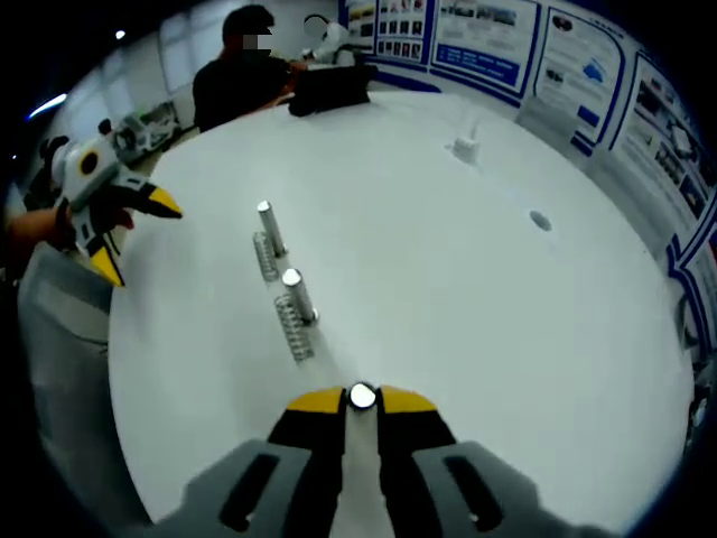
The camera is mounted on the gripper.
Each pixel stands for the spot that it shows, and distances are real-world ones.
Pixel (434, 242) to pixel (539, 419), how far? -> About 20.0 cm apart.
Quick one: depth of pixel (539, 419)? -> Close to 12.9 cm.
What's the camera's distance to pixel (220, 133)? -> 43.4 cm or so.
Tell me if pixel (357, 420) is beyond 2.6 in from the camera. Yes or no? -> yes
